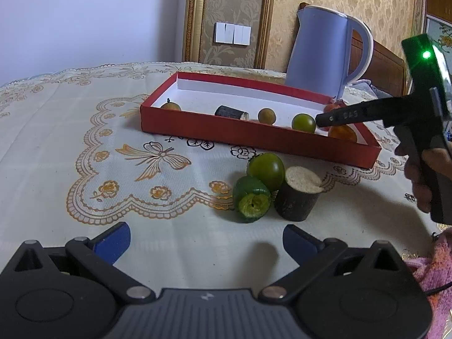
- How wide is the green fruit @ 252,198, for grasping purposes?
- 0.028 m
